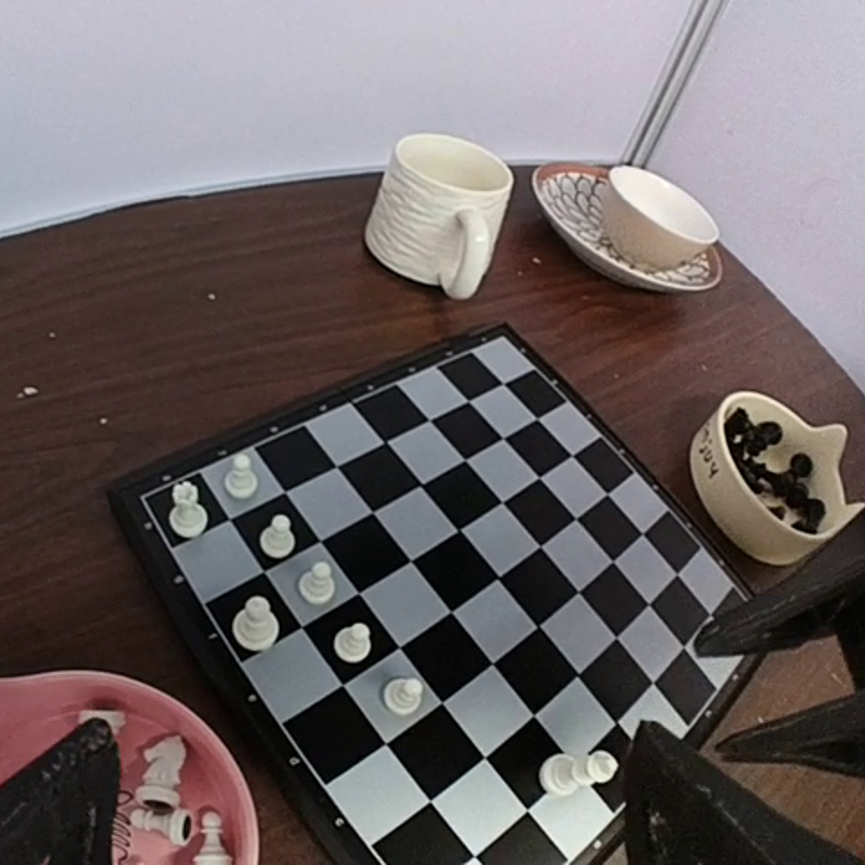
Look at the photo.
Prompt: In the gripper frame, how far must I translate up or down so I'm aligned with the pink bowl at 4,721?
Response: Down 9.4 cm.

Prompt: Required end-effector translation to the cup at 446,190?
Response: Right 4.8 cm, up 8.9 cm, forward 35.6 cm.

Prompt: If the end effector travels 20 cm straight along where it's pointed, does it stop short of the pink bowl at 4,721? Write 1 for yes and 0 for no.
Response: 0

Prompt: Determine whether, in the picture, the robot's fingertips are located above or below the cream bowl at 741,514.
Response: Below.

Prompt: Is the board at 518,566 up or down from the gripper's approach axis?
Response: Down.

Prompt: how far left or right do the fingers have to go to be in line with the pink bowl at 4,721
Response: Left 14.8 cm.

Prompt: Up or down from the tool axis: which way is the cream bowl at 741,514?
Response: Down.

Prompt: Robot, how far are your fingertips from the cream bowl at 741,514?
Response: About 34.6 cm.

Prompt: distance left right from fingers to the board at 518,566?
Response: Right 7.3 cm.

